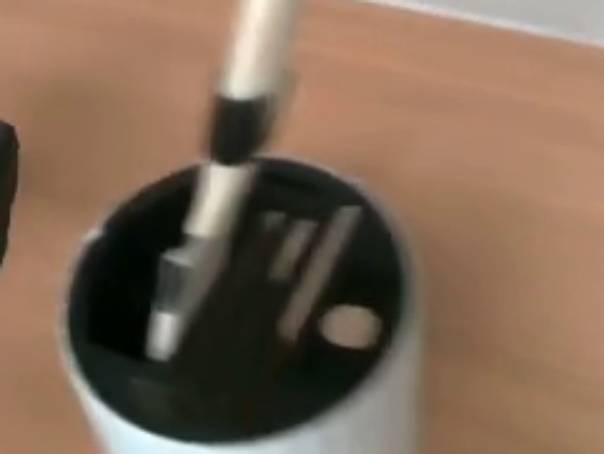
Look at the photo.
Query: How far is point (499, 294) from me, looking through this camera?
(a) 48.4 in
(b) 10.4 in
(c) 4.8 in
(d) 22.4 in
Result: (d) 22.4 in
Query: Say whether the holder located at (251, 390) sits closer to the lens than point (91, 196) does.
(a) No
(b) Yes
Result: (b) Yes
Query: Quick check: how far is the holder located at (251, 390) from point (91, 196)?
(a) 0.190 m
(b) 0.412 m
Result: (b) 0.412 m
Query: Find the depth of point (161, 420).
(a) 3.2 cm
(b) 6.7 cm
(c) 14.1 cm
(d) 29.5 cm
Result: (d) 29.5 cm
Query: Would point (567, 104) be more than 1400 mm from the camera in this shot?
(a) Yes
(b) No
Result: (b) No
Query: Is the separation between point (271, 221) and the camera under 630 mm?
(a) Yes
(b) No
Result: (a) Yes
